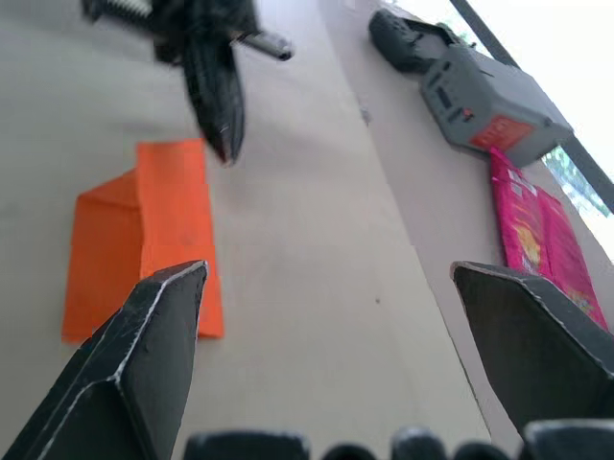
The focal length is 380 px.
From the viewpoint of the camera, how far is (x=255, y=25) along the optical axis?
0.217 meters

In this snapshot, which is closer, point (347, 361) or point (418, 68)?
point (347, 361)

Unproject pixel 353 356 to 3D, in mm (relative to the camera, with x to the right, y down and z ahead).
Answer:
(28, 78, 227)

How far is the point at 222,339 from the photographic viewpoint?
0.191 metres

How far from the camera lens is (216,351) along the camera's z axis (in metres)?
0.186

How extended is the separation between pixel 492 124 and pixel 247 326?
1.331 feet

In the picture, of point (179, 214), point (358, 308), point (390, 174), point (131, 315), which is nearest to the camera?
point (131, 315)

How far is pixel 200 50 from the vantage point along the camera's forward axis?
7.89 inches

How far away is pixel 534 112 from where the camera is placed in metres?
0.473

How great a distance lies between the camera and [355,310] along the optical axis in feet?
0.814

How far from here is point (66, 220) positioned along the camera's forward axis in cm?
18.5

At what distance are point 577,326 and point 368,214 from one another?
254mm

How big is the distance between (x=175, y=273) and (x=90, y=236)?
0.410 feet

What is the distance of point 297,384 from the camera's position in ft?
0.650

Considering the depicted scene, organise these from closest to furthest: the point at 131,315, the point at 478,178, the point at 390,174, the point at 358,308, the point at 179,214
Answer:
the point at 131,315 < the point at 179,214 < the point at 358,308 < the point at 390,174 < the point at 478,178

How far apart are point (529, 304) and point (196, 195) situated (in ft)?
0.593

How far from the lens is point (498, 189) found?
0.447 meters

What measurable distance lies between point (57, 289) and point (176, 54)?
14.4 cm

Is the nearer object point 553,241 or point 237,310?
point 237,310

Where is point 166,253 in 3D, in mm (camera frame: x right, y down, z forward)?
(-70, 13, 185)

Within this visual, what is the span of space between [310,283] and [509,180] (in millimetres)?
349

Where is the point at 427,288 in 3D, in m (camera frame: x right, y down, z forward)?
(0.095, 0.049, 0.300)
